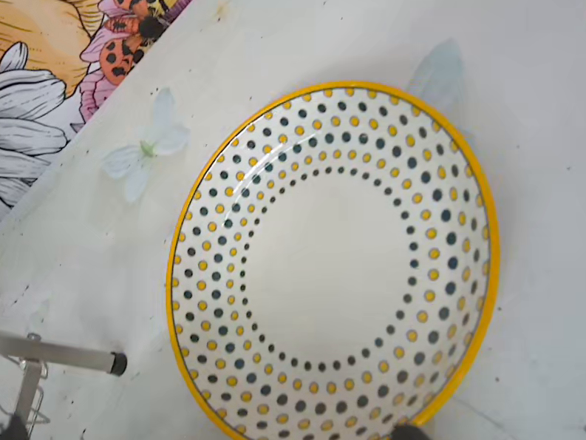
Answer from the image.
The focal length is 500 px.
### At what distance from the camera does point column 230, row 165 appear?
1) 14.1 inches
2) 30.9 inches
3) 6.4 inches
1)

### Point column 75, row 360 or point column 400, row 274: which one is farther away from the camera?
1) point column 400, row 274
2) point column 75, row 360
2)

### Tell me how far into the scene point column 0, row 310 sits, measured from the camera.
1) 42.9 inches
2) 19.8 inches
2)

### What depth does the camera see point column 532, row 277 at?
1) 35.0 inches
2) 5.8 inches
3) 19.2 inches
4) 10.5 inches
4)

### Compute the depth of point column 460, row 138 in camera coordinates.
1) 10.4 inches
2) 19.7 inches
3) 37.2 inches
1)

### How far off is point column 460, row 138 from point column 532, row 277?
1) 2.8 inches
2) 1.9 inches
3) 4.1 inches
1)

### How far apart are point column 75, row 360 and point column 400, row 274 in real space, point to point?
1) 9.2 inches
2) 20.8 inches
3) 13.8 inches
1)

